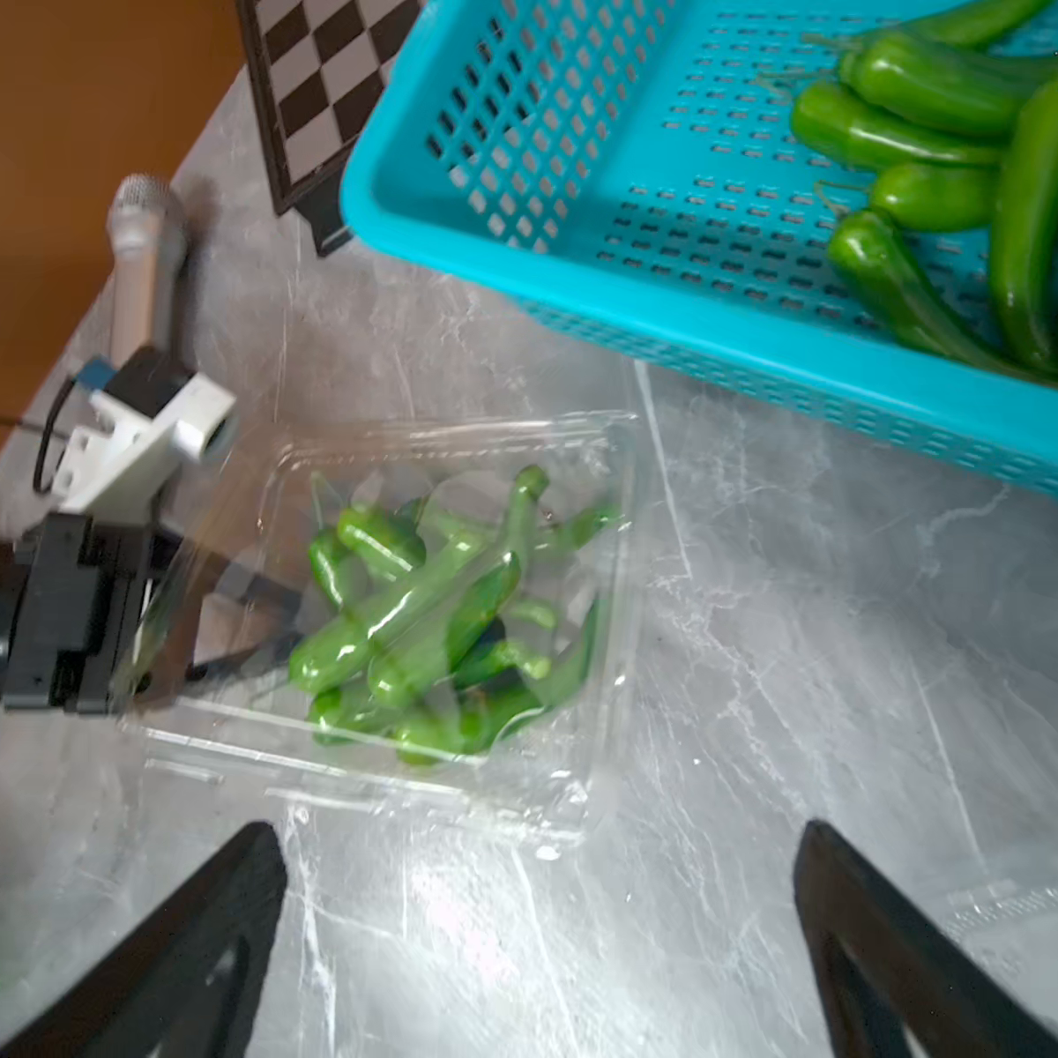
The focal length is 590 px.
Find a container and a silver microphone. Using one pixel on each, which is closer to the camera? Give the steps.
Container: at (283, 501), depth ≈ 33.6 cm
Silver microphone: at (148, 222), depth ≈ 39.7 cm
Depths: 33.6 < 39.7
Answer: container
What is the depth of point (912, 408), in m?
0.129
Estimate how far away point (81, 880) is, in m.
0.320
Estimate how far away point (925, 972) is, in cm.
6.5
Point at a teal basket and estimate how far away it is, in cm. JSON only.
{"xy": [583, 163], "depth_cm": 29.1}
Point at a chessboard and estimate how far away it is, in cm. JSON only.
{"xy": [318, 46], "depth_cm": 37.2}
